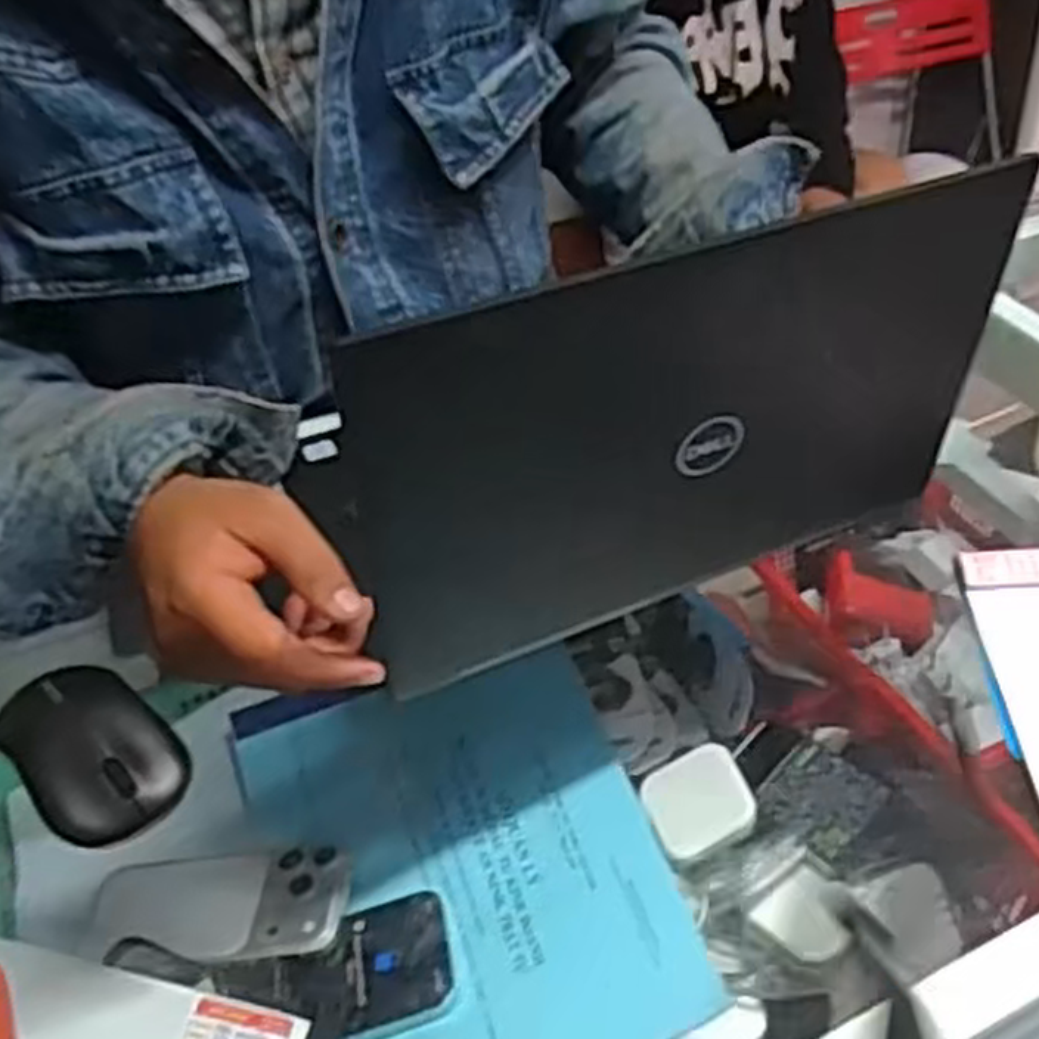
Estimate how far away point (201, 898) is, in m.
0.643
